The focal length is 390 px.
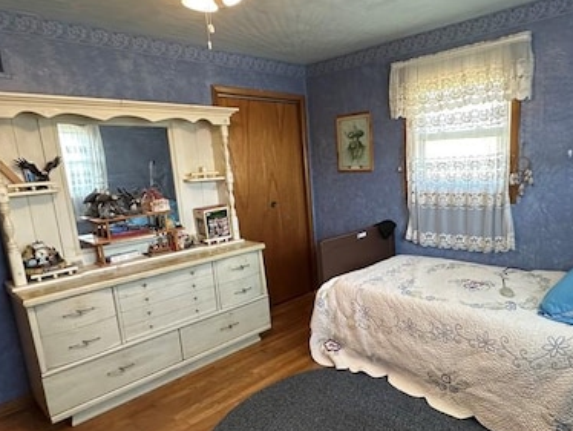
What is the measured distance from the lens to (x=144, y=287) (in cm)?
270

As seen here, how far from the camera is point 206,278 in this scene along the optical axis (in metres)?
2.95

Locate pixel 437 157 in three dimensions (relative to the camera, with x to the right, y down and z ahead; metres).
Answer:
(1.20, -0.45, 2.91)

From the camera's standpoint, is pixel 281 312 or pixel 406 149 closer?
pixel 406 149

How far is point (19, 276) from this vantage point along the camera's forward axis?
2.61 m

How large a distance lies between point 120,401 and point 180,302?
0.66 m

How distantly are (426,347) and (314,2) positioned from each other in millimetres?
2109

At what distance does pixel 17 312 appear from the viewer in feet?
8.70

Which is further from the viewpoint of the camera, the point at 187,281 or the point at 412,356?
the point at 187,281

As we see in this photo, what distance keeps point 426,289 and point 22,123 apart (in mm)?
2654

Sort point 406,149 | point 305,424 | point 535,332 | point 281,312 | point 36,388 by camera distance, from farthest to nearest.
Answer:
1. point 281,312
2. point 406,149
3. point 36,388
4. point 305,424
5. point 535,332

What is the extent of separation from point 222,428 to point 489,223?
217 cm

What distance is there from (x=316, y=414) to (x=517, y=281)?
147 centimetres

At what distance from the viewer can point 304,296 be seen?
417cm

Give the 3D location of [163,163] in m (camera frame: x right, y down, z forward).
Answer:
(-0.88, -0.38, 3.24)

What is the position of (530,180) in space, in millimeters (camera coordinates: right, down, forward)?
(1672, -240, 2400)

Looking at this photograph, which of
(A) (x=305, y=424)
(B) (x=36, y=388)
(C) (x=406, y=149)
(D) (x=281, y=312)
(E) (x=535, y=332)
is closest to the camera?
(E) (x=535, y=332)

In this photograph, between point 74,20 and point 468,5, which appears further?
point 74,20

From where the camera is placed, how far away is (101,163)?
3.00 metres

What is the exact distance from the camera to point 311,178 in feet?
13.5

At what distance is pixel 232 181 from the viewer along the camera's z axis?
342 cm

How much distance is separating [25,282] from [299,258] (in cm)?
225

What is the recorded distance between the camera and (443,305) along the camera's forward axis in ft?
6.75
